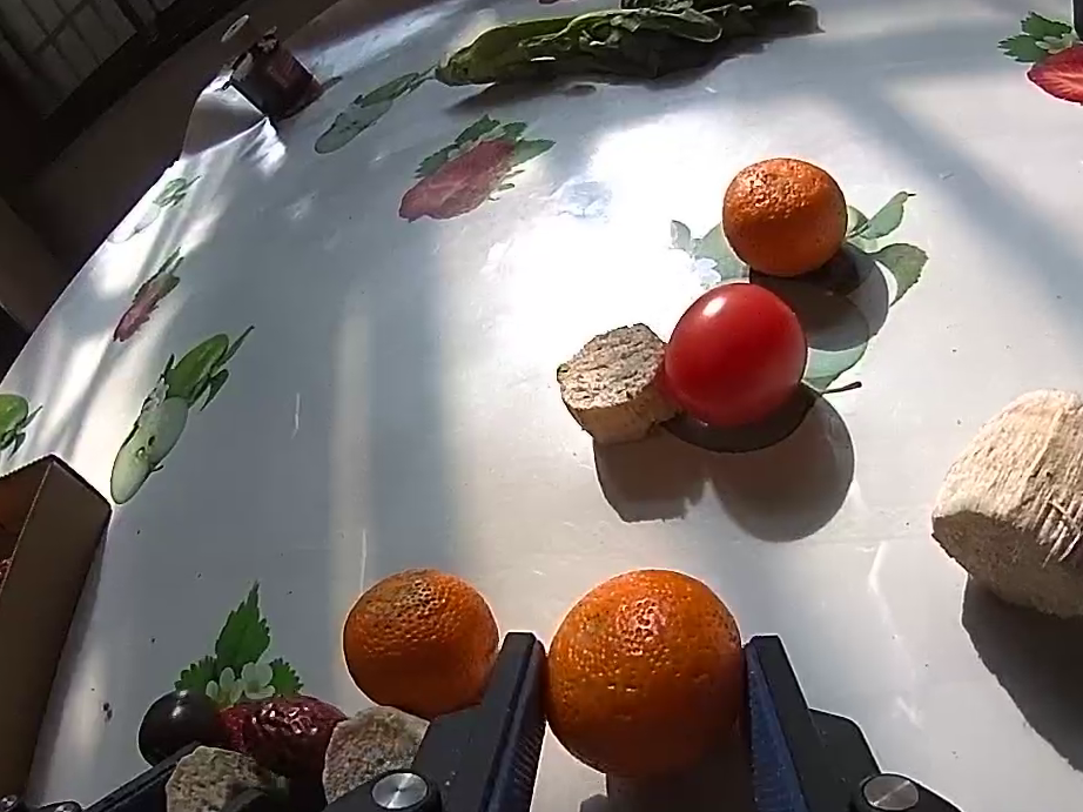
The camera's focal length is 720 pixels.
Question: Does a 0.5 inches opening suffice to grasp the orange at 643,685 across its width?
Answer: no

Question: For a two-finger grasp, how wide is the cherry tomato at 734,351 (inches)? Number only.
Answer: 1.1

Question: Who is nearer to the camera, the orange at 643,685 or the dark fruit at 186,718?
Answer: orange

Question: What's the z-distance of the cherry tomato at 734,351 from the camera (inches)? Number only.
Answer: 5.8

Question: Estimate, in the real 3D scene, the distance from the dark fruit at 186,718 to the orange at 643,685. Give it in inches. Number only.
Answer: 5.1

